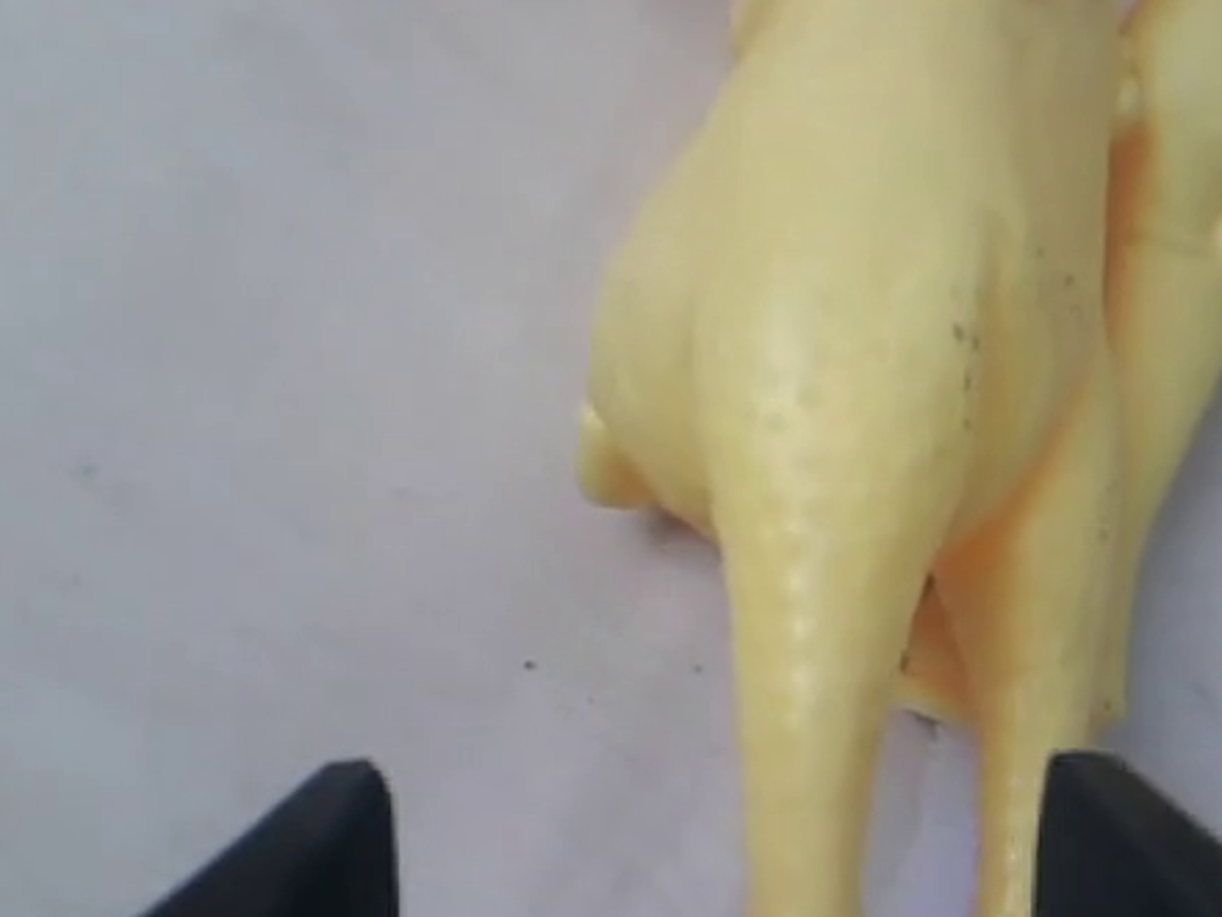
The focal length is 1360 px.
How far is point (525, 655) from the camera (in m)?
0.243
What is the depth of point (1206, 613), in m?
0.272
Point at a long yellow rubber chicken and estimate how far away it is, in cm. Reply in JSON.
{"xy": [868, 369], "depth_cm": 16.3}
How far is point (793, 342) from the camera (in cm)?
16.4
